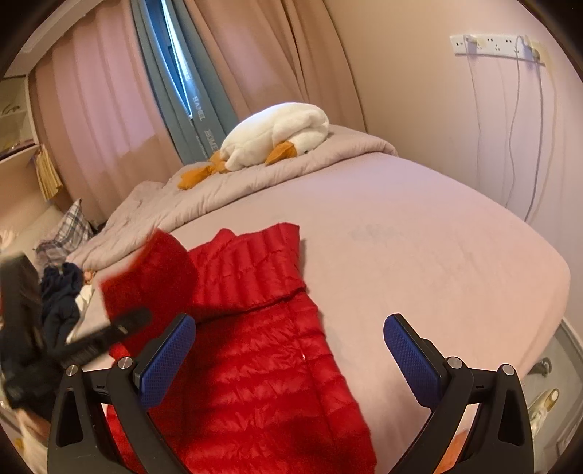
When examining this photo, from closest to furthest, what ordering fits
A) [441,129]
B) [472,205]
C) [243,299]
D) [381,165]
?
[243,299], [472,205], [381,165], [441,129]

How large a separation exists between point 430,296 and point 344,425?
0.201m

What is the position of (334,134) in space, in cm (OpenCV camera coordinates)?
(19.0, -51.0, 88.4)

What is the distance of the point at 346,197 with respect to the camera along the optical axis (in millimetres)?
553

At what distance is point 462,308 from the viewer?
8.96 inches

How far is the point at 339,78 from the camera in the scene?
46.33 inches

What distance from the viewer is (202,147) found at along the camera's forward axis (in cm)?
129.4

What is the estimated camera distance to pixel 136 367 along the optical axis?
6.1 centimetres

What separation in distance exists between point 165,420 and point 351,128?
173.4 cm

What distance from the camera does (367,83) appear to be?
109.9 cm

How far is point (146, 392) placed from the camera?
5.7cm

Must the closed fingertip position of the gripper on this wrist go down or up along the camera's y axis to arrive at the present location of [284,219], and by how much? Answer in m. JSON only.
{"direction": "up", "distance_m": 0.113}

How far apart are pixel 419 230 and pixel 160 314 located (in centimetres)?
42.5

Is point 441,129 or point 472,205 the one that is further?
point 441,129

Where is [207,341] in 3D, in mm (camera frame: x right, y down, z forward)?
(-122, 132, 290)

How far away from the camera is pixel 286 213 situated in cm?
58.6

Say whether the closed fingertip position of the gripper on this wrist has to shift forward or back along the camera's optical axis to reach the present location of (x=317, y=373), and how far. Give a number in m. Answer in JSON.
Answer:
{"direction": "forward", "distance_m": 0.097}

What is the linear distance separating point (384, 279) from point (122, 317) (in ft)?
1.100

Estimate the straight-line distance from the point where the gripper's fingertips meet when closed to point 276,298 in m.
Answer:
0.189

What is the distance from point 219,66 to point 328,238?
51.71 inches

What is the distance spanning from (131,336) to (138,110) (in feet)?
5.154

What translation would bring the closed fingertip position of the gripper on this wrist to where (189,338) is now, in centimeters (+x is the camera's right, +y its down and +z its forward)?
(-5.3, 0.9, -3.0)

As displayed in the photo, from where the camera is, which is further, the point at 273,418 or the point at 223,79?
the point at 223,79

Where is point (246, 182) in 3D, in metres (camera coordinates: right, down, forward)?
(-0.162, -0.243, 0.771)

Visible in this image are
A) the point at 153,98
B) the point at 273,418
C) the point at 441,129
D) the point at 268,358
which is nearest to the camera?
the point at 273,418

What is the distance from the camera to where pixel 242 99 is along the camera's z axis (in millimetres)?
1152

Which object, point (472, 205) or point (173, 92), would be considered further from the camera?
point (173, 92)
